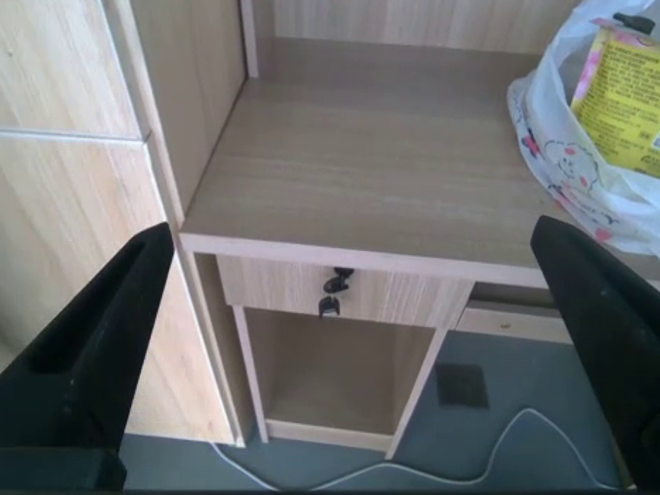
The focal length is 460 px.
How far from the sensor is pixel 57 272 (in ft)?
1.708

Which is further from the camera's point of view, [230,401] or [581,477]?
[581,477]

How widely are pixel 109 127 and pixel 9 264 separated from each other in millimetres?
267

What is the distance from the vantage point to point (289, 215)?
477 millimetres

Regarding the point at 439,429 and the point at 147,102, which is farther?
the point at 439,429

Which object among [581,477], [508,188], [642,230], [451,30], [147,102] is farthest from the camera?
[581,477]

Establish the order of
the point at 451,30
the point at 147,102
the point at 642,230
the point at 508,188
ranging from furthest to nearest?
the point at 451,30 → the point at 508,188 → the point at 642,230 → the point at 147,102

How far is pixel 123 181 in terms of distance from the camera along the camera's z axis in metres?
0.413

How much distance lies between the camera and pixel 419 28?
704mm

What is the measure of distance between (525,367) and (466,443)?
0.243 meters

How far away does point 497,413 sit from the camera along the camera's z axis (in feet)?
3.384

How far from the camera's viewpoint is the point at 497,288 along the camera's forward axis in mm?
522

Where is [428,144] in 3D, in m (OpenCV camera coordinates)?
(0.119, -0.124, 0.565)

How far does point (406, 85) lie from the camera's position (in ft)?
2.132

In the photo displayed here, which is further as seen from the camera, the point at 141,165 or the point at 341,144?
the point at 341,144

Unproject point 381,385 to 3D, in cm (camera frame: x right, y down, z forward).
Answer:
(10.4, 27.4, 91.8)

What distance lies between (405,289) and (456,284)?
0.053 meters

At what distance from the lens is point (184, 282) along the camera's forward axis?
0.513 m

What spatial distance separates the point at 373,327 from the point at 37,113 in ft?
2.481

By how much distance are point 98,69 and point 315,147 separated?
26.5 centimetres

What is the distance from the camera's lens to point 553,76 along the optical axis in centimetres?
50.2

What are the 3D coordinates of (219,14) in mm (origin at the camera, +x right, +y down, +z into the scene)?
(-121, -257, 509)

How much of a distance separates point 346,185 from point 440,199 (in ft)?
0.335
